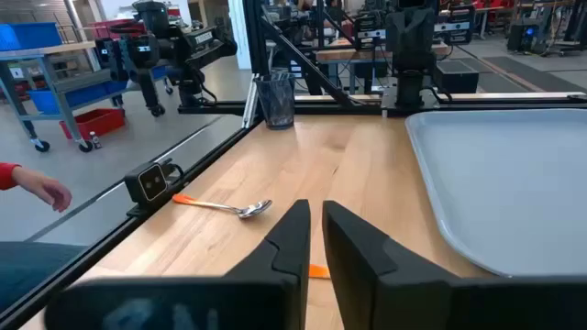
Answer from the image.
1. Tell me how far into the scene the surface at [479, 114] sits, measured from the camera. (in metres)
about 0.604 metres
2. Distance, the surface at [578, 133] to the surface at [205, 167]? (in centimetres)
about 66.4 centimetres
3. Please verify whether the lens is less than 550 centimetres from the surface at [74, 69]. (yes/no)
yes
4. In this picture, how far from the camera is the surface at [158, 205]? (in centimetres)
about 42.9 centimetres
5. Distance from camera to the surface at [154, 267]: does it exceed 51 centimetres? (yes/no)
no
